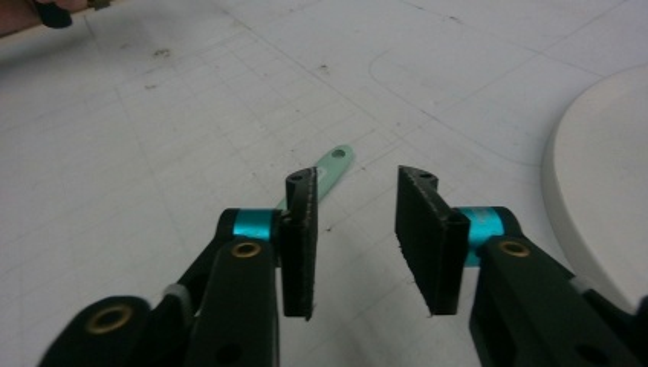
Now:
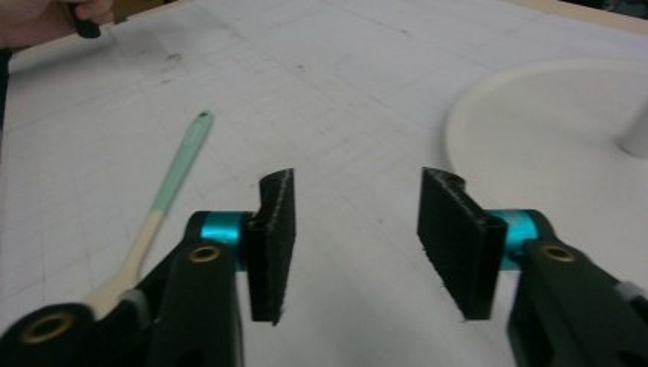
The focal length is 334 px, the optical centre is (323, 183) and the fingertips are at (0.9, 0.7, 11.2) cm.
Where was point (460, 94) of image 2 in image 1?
[551, 106]
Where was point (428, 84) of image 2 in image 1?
[502, 94]
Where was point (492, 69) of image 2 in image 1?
[589, 71]
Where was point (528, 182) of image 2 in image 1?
out of view
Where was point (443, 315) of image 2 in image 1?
out of view
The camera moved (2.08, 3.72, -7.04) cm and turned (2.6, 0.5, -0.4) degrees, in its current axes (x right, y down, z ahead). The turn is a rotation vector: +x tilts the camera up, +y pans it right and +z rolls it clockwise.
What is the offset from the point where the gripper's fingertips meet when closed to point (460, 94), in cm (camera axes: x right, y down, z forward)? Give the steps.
Match in image 1: (551, 106)
Lens distortion: small
Corrected for the turn = (551, 106) rotated by (-2.6, -0.5, 0.4) degrees = (545, 124)
Disparity in x = 545 - 460 = 85 px
Pixels from centre = 545 - 323 = 222 px
Depth = (focal length * move right - pixels from centre * move ahead) / disparity = (334 * 2.08 - 222 * (-7.04)) / 85 = (694.72 - (-1562.88)) / 85 = 2257.6 / 85 = 26.6 cm
Right of the camera = (x - centre x) * depth / focal length = (460 - 323) * 26.6 / 334 = 10.9 cm
Down from the camera = (y - centre y) * depth / focal length = (94 - 183) * 26.6 / 334 = -7.1 cm
From the fingertips = (right, down, depth) - fingertips = (10.9, -7.1, 26.6) - (0.9, 0.7, 11.2) = (10.0, -7.8, 15.4) cm
Between the fingers? no
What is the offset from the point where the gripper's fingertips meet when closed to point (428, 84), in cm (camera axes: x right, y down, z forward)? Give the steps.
Match in image 1: (502, 94)
Lens distortion: small
Corrected for the turn = (502, 94) rotated by (-2.6, -0.5, 0.4) degrees = (497, 112)
Disparity in x = 497 - 428 = 69 px
Pixels from centre = 497 - 323 = 174 px
Depth = (focal length * move right - pixels from centre * move ahead) / disparity = (334 * 2.08 - 174 * (-7.04)) / 69 = (694.72 - (-1224.96)) / 69 = 1919.68 / 69 = 27.8 cm
Right of the camera = (x - centre x) * depth / focal length = (428 - 323) * 27.8 / 334 = 8.7 cm
Down from the camera = (y - centre y) * depth / focal length = (84 - 183) * 27.8 / 334 = -8.2 cm
From the fingertips = (right, down, depth) - fingertips = (8.7, -8.2, 27.8) - (0.9, 0.7, 11.2) = (7.8, -8.9, 16.6) cm
Between the fingers? no
